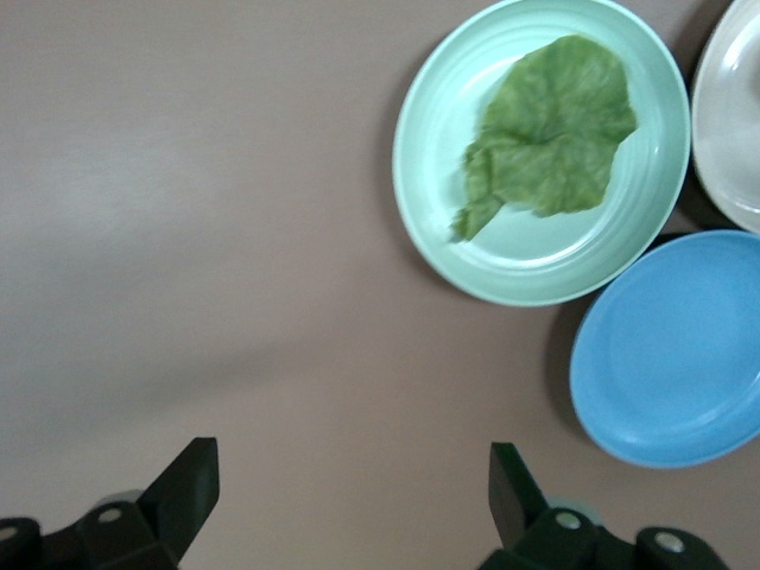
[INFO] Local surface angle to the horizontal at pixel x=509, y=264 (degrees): 23
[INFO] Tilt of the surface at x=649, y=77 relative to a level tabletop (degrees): 43
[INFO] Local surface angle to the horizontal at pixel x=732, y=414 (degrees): 23
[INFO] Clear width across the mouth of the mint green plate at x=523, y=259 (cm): 18.9
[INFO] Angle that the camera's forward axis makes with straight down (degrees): 16
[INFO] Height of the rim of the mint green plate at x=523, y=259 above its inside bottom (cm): 2.2
